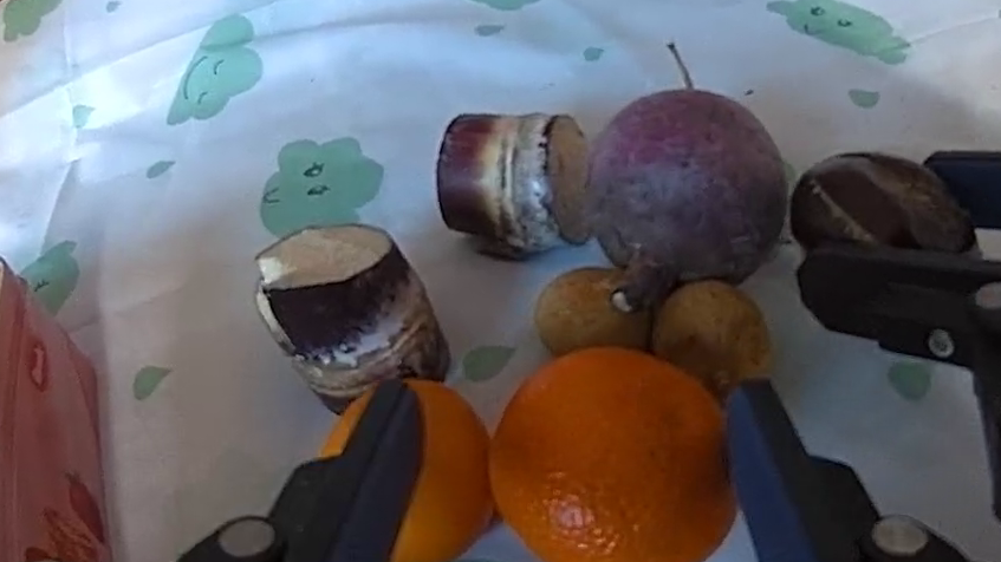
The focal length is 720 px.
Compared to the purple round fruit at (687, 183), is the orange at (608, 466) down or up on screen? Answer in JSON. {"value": "down"}
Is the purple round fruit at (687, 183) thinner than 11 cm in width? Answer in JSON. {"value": true}
